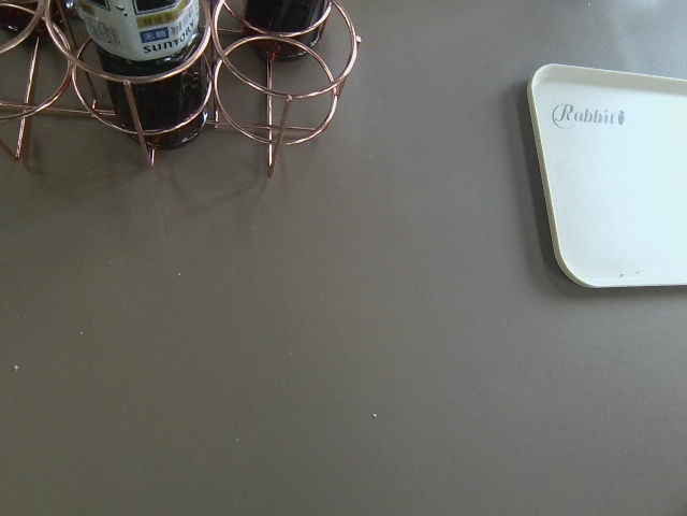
Input: In the actual world, the point at (133,220) is how far from the point at (683,455) (inches)? Format: JSON
Output: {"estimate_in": 19}
Input: Compute the norm of the vector from the point at (631,74) to the point at (580,290). Measure in inches. Format: JSON
Output: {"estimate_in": 9}
Input: Find out if the point at (666,416) is farther than 10 in from the camera
Format: JSON
Output: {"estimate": true}
